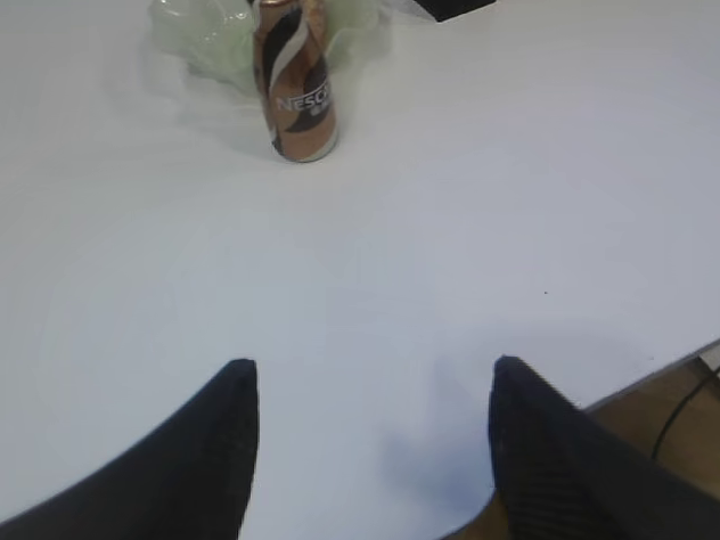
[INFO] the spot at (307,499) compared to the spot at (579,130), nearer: the spot at (307,499)
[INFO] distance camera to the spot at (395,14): 59 centimetres
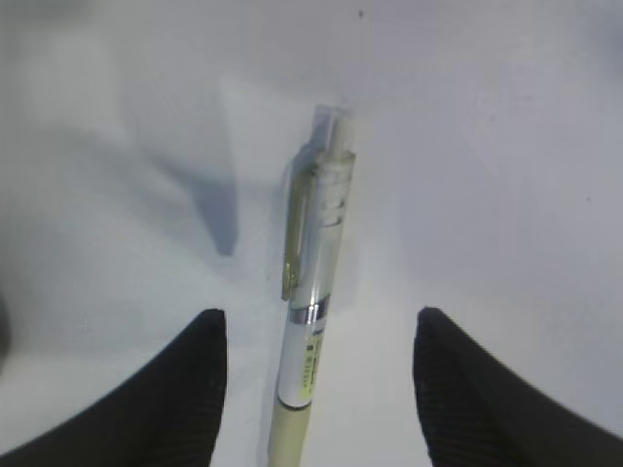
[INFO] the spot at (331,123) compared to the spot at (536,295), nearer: the spot at (331,123)
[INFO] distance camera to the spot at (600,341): 16 centimetres
